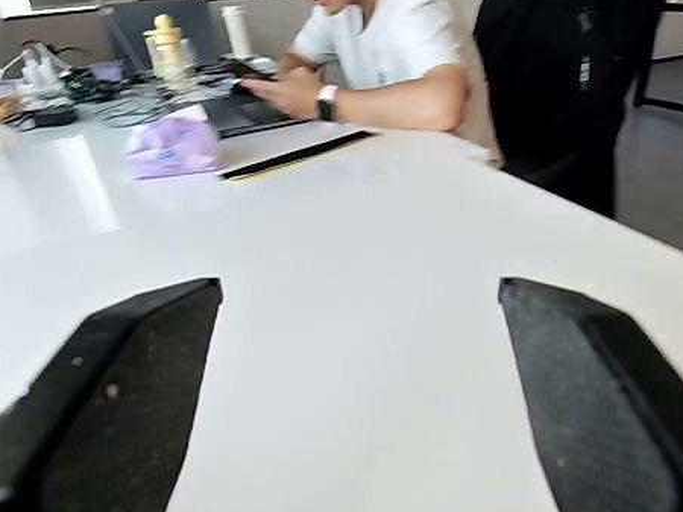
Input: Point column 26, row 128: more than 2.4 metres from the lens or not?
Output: no
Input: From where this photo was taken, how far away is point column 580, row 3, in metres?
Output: Somewhere near 0.945 metres.
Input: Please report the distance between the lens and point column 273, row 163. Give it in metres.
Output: Point column 273, row 163 sits about 0.657 metres away.
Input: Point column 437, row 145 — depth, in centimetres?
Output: It's roughly 66.0 centimetres from the lens.
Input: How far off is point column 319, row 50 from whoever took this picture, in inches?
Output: The depth is 41.0 inches.
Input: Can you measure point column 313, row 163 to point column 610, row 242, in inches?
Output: Straight line: 15.8 inches.
